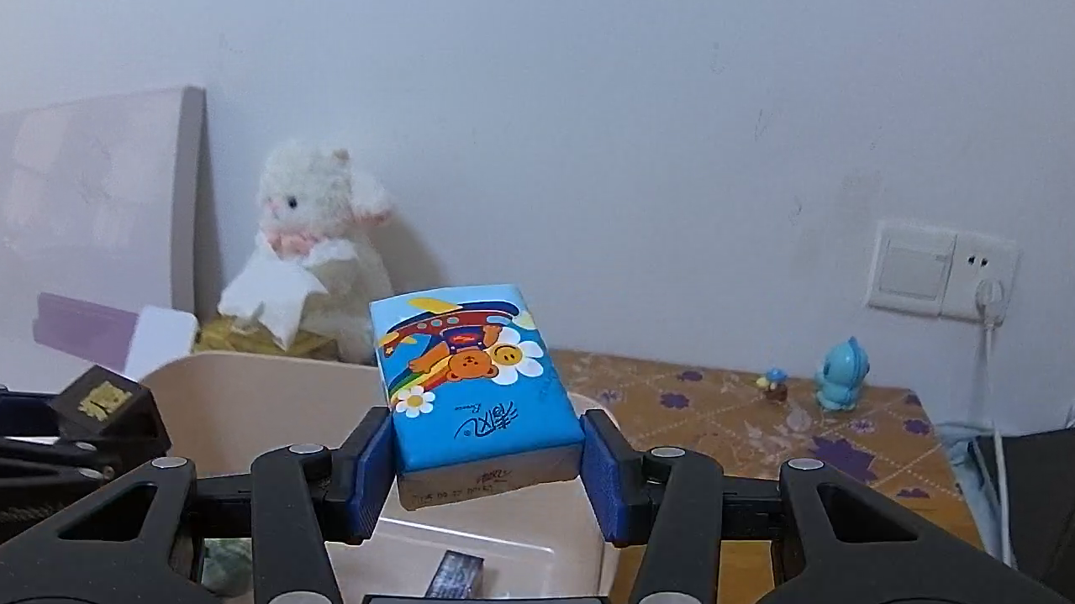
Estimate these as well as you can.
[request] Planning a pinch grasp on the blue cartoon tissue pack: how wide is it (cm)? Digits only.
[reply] 3.9
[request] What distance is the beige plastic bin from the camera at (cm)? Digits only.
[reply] 41.0
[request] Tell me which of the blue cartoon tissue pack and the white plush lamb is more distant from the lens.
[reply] white plush lamb
